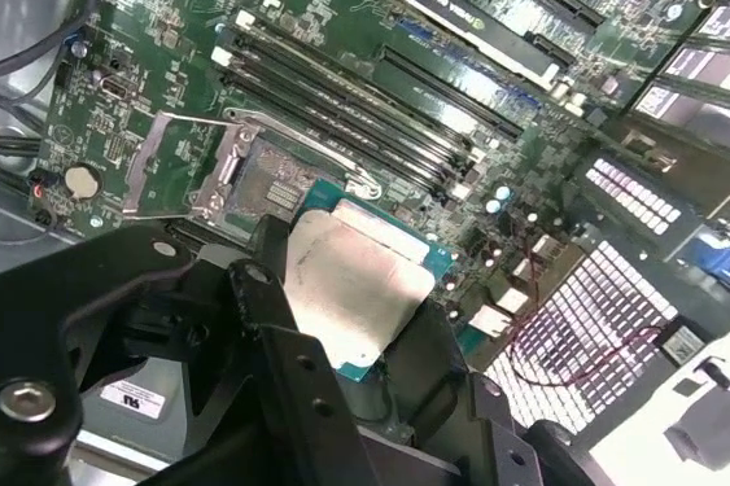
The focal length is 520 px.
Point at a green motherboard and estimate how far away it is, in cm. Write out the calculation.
Position in the image: (342, 91)
Edge pixels: (42, 149), (589, 149)
Apparent size = 589 − 42 = 547 px
Real size ≈ 32.3 cm
Distance = focal length × real size / apparent size = 520 × 32.3 / 547 = 30.7 cm
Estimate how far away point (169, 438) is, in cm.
25.3
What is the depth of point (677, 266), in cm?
20.8
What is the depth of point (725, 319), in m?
0.183
